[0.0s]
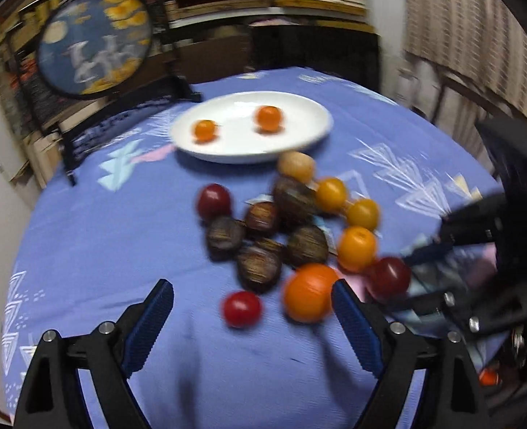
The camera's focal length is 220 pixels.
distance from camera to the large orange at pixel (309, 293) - 13.1 cm
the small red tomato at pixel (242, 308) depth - 14.2 cm
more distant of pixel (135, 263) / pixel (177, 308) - pixel (135, 263)
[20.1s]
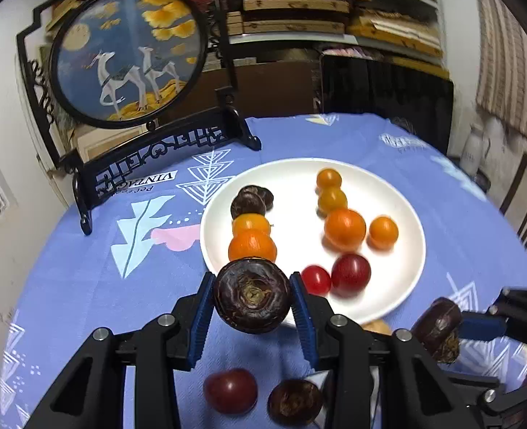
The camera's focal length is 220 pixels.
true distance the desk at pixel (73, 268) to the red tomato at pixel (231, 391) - 29.9 cm
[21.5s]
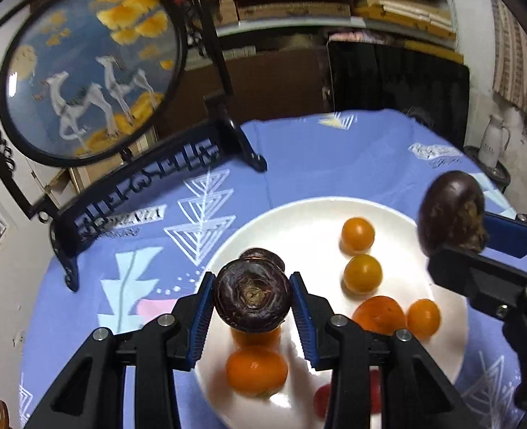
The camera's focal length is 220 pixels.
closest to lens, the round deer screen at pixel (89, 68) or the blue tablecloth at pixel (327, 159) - the round deer screen
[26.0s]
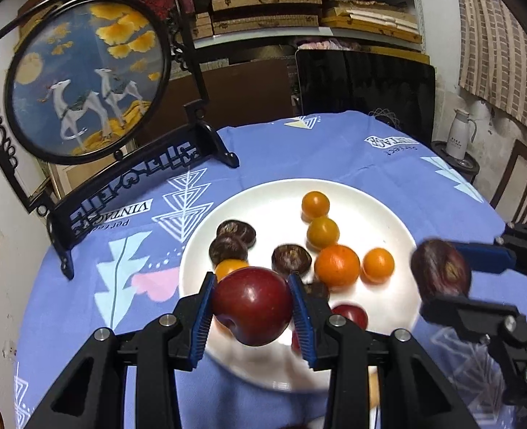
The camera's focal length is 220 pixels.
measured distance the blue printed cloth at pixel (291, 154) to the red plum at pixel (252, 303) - 38.2 cm
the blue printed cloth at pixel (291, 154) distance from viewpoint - 43.3 cm
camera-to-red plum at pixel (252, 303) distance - 9.0 cm
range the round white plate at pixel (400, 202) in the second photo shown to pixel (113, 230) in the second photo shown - 42.5 cm
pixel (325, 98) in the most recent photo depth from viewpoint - 98.4 cm
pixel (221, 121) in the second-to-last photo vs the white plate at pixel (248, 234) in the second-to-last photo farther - pixel (221, 121) in the second-to-last photo
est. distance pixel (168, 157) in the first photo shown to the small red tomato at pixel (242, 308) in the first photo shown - 28.2 cm
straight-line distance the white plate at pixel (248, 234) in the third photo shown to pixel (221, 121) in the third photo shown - 22.7 cm
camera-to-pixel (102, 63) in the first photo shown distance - 31.2 cm
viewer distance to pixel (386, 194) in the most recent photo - 31.1 cm
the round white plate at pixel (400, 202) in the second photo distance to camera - 25.2 cm
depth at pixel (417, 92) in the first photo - 105.2 cm
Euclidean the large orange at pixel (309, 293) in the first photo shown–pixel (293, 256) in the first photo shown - 4.9 cm
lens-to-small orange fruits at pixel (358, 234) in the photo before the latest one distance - 20.5 cm
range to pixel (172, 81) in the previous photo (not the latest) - 27.1 cm
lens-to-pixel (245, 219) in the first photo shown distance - 20.5 cm
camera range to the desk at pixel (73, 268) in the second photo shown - 24.1 cm
